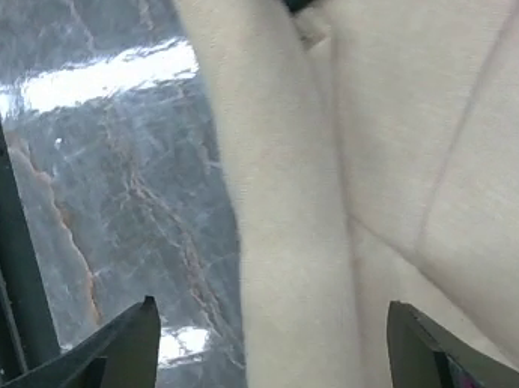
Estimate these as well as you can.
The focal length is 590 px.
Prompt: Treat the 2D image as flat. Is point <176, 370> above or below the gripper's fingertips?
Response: below

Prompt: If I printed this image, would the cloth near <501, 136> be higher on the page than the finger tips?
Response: yes

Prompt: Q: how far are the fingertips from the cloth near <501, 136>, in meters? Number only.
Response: 0.136

